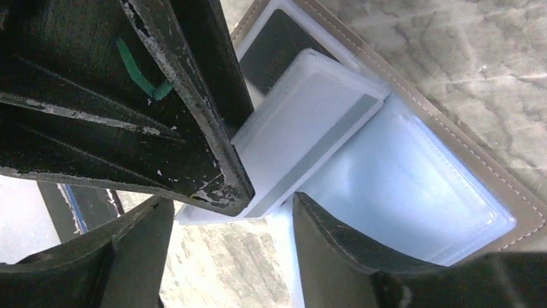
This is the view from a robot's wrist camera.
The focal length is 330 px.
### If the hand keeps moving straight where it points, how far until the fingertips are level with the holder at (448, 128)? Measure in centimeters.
1.6 centimeters

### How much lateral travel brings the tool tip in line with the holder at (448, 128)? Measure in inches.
3.6 inches right

